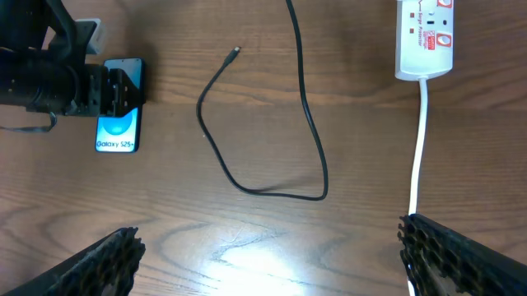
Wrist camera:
The phone, as compared with the outlet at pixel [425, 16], is found further to the left in the image.
The outlet is the target; the vertical direction the phone needs to travel in the image is up.
